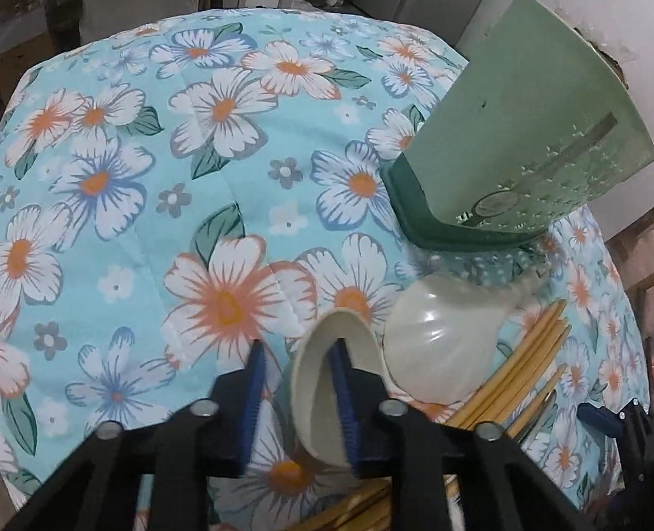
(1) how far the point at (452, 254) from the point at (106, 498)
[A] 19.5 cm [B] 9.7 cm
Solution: A
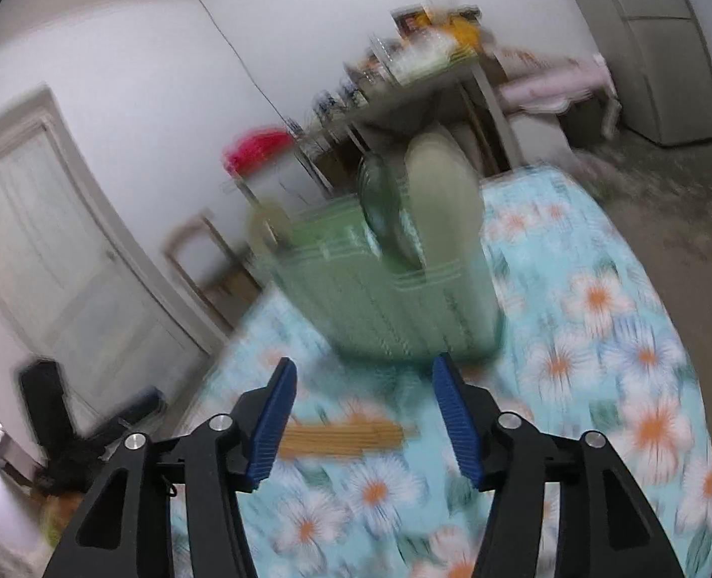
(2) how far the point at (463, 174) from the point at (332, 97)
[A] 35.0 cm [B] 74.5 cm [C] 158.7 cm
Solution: C
